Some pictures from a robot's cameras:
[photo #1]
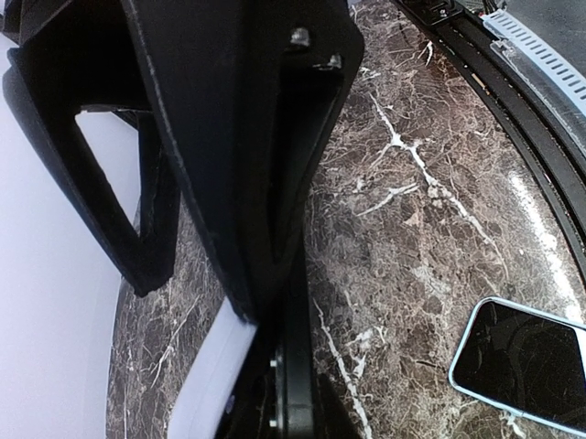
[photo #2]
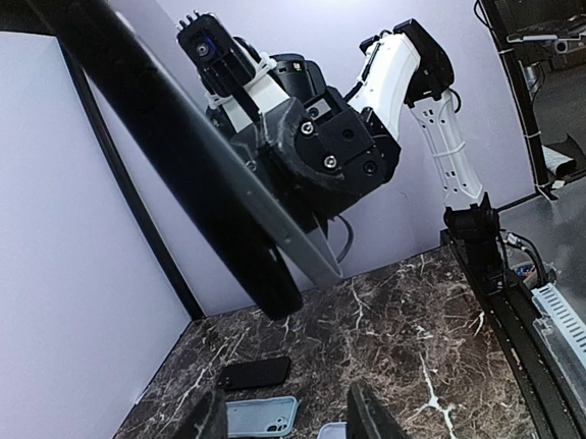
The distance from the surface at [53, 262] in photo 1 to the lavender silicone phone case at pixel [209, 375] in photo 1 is 64 centimeters.
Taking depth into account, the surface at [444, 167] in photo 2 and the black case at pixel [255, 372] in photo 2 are 48 centimeters apart.
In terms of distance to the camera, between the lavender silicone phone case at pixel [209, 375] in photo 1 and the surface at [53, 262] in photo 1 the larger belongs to the surface at [53, 262] in photo 1.
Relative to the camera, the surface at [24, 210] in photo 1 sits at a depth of 49 centimeters.
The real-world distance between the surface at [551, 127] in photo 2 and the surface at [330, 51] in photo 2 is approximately 379 centimeters.
